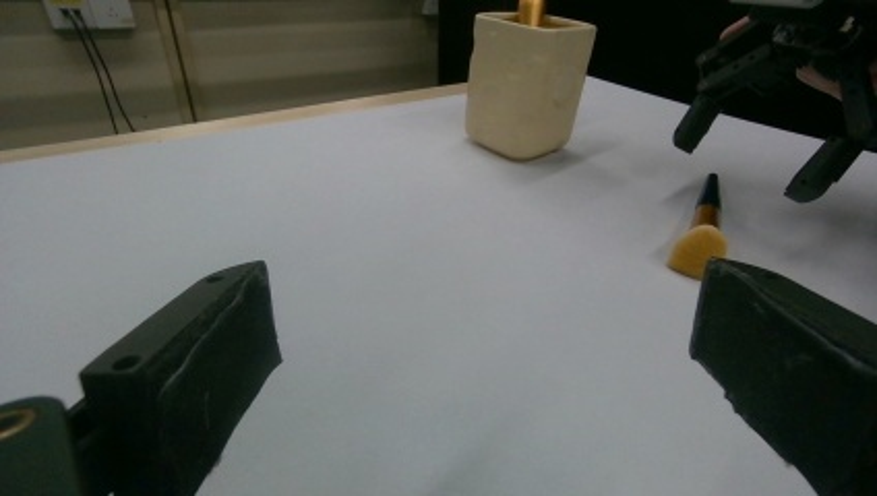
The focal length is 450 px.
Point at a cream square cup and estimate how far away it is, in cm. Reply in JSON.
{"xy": [528, 67], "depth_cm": 34.7}
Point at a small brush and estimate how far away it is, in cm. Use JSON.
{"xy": [702, 244], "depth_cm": 26.6}
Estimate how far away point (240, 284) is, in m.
0.079
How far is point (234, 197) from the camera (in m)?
0.310
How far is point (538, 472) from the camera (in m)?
0.163
